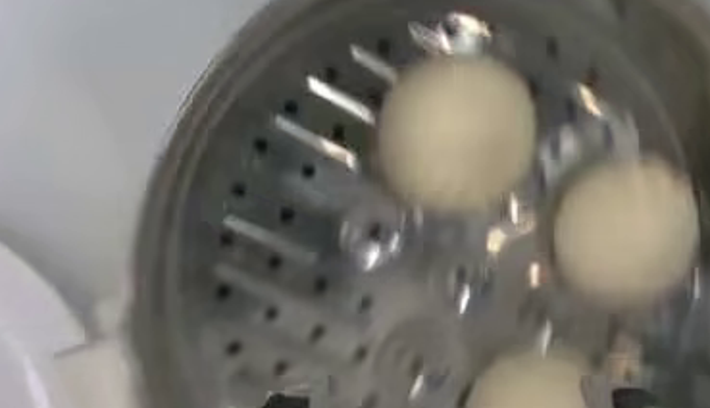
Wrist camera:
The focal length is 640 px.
- lens-to-surface at <172, 235> distance (centimeters): 26.5
- less depth (the surface at <101, 170> vs the surface at <326, 143>): surface at <326, 143>
- the surface at <56, 326> z-depth (centimeters): 42.4
- the surface at <610, 14> camera range (centimeters): 28.8
- d(the surface at <172, 235>, the surface at <326, 143>) (centimeters): 8.5
- the surface at <485, 218> depth from viewpoint (centimeters): 32.1
